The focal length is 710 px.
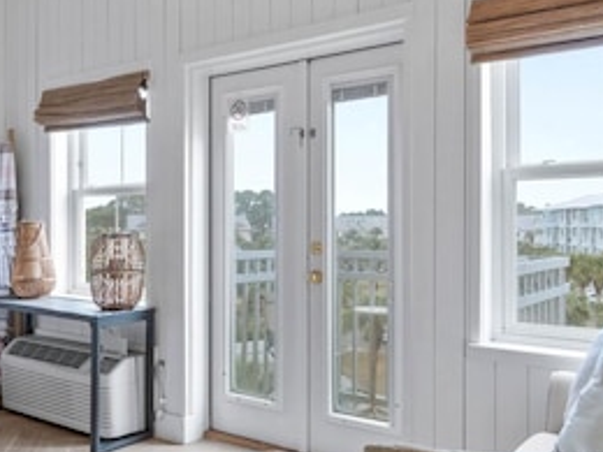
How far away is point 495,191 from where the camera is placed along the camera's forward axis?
2847mm

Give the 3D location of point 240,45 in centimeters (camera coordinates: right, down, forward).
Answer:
(-31, -88, 343)

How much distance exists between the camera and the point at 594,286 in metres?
2.69

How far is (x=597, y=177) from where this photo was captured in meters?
2.68

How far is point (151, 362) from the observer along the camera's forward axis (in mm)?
3748

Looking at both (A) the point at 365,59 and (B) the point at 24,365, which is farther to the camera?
(B) the point at 24,365

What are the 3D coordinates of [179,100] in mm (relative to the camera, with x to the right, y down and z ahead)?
(-649, -657, 3660)

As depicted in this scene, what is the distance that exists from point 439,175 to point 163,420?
1.96 metres

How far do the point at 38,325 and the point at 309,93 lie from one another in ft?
7.55

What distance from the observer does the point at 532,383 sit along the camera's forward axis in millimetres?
2677

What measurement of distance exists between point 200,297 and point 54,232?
1.26 meters

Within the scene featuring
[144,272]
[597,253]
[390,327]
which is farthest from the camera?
[144,272]

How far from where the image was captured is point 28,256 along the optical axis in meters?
4.03

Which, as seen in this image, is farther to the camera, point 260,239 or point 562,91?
point 260,239

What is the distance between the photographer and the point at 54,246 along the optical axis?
4360mm

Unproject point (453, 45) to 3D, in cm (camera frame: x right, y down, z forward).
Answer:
(58, -71, 284)

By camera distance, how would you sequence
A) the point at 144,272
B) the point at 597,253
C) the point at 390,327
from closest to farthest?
the point at 597,253 → the point at 390,327 → the point at 144,272

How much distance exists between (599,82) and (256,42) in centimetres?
150

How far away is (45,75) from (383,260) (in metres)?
2.52

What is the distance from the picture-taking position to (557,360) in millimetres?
2602

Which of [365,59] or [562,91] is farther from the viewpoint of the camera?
[365,59]

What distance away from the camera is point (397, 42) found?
3141 millimetres

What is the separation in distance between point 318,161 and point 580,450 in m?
1.92
